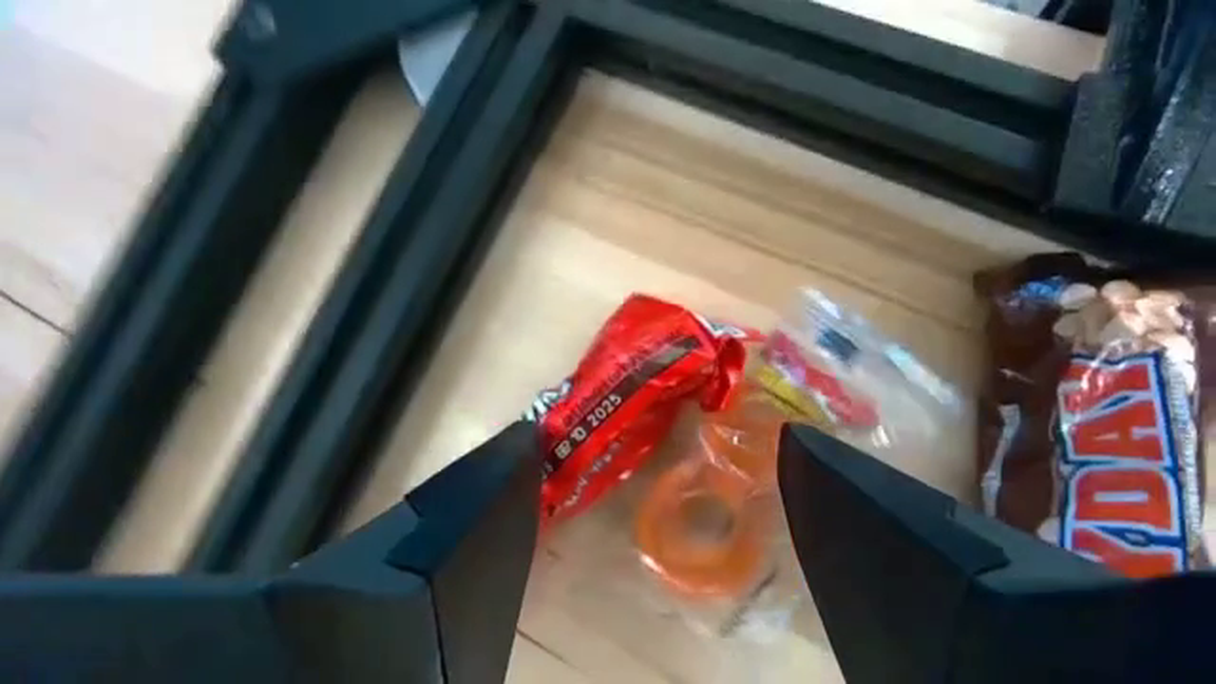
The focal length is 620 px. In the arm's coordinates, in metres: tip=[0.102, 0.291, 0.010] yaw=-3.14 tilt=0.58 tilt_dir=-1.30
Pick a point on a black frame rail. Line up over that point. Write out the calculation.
Black frame rail: at (363, 249)
Where the gripper would land: (676, 457)
Error right in the picture ≈ -0.062 m
Error up in the picture ≈ 0.043 m
Picture right, in the arm's axes = (cos(yaw), sin(yaw)) = (cos(-3.14), sin(-3.14)) = (-1.000, -0.002)
Picture up, in the arm's axes = (-sin(yaw), cos(yaw)) = (0.002, -1.000)
Move = error right · picture right + error up · picture up = -0.062 · (-1.000, -0.002) + 0.043 · (0.002, -1.000) = (0.062, -0.043) m
Goal = tip + move = (0.102, 0.291) + (0.062, -0.043) = (0.164, 0.248) m
Distance to move = √(0.062² + (-0.043)²) = 0.075 m
Lined up to begin with (within 0.02 m)? 0.075 ≥ 0.02, so no
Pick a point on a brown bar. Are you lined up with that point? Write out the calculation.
Brown bar: at (1093, 428)
Where the gripper would land: (676, 457)
Error right in the picture ≈ 0.070 m
Error up in the picture ≈ 0.004 m
Picture right, in the arm's axes = (cos(yaw), sin(yaw)) = (cos(-3.14), sin(-3.14)) = (-1.000, -0.002)
Picture up, in the arm's axes = (-sin(yaw), cos(yaw)) = (0.002, -1.000)
Move = error right · picture right + error up · picture up = 0.070 · (-1.000, -0.002) + 0.004 · (0.002, -1.000) = (-0.070, -0.004) m
Goal = tip + move = (0.102, 0.291) + (-0.070, -0.004) = (0.032, 0.287) m
Distance to move = √((-0.070)² + (-0.004)²) = 0.070 m
Lined up (within 0.02 m)? 0.070 ≥ 0.02, so no
